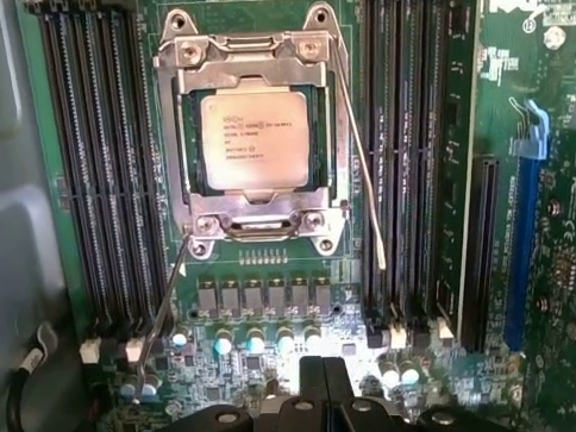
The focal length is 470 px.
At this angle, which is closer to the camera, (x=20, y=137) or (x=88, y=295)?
(x=20, y=137)

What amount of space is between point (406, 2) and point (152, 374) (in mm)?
201

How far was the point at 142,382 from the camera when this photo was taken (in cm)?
22.0

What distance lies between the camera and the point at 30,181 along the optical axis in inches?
7.65

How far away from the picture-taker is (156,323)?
0.198 meters

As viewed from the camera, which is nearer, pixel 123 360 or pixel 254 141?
pixel 254 141

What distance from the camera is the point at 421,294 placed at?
0.212 meters

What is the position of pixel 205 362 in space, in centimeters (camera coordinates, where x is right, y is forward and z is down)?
(-4.0, 22.6, 7.1)

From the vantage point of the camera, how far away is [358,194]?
20.3cm

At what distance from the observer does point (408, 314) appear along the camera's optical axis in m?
0.211

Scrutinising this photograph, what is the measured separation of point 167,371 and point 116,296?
0.047m

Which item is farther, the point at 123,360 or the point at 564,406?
the point at 123,360

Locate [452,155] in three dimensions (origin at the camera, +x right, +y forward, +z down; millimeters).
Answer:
(64, 183, -24)

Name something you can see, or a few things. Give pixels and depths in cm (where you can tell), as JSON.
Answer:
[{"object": "thin wire levers", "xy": [364, 162]}, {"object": "chip", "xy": [255, 139], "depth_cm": 19.0}]

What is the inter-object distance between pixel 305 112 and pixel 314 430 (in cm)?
12.7

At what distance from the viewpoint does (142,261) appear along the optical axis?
8.28 inches

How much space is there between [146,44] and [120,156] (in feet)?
0.152

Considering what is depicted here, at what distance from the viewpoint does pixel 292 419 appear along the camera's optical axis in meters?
0.098
